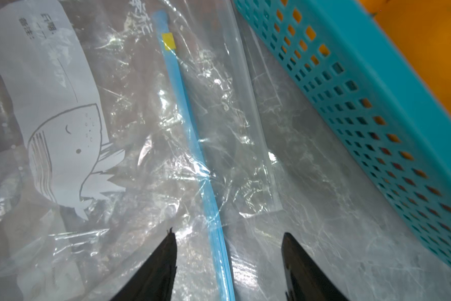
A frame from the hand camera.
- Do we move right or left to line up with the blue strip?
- left
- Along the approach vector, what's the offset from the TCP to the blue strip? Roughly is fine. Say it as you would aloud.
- twelve centimetres
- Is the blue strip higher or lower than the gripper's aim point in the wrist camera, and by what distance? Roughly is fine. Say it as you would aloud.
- up by eleven centimetres
